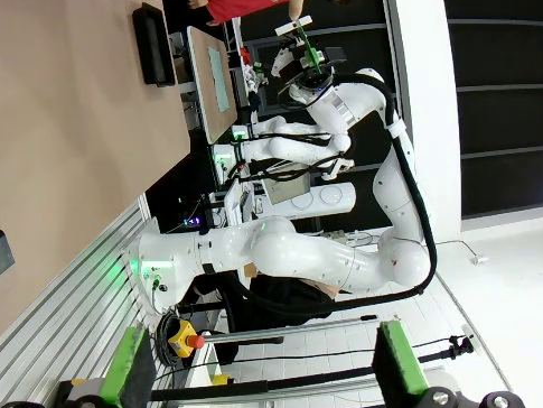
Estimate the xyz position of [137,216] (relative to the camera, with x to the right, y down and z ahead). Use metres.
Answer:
(-0.344, 0.032, 1.003)

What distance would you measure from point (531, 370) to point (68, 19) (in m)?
3.52

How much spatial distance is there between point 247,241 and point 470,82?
187.35 inches

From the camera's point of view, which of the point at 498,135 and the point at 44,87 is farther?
the point at 498,135

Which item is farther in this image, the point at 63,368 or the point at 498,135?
the point at 498,135

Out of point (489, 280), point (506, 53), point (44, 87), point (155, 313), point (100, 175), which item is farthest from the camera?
point (506, 53)

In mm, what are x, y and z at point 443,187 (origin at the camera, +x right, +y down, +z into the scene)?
(2172, -216, 4808)

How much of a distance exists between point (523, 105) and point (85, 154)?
18.675 feet

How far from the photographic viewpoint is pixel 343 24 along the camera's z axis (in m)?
4.49

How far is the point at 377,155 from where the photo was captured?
501.4cm

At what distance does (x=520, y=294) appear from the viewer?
3.54 m

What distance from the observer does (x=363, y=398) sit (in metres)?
2.65

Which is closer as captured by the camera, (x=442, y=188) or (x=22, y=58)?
(x=22, y=58)

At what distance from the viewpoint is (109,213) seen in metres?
0.57

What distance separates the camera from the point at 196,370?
1.10 metres

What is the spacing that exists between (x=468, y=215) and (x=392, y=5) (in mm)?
2958

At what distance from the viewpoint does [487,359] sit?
2.82m

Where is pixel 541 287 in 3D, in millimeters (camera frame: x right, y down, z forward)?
(2825, 844, 3529)

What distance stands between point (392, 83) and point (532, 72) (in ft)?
6.85

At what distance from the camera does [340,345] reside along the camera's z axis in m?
3.36

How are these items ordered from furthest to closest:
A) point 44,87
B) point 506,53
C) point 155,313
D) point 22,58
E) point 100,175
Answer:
point 506,53
point 155,313
point 100,175
point 44,87
point 22,58

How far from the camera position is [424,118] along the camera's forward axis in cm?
454.3

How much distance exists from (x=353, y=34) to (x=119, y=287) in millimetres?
4496
